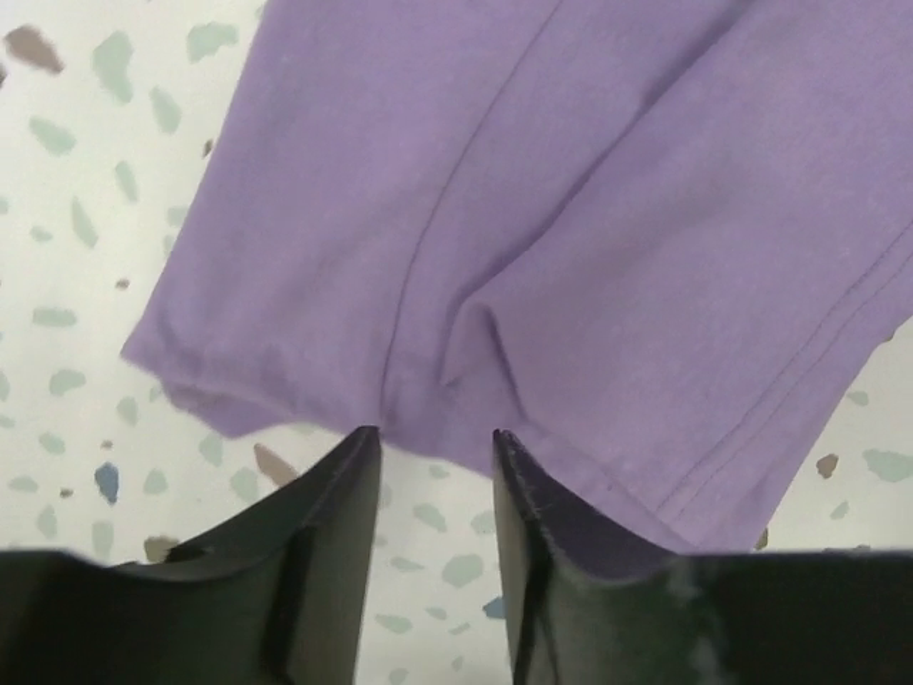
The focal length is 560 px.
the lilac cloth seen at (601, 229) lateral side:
Right.
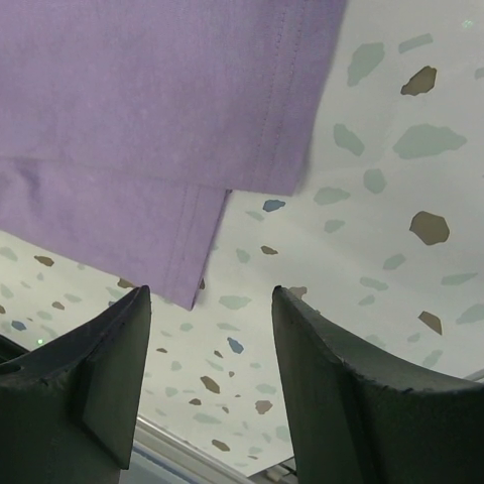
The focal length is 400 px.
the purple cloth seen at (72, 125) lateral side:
Left.
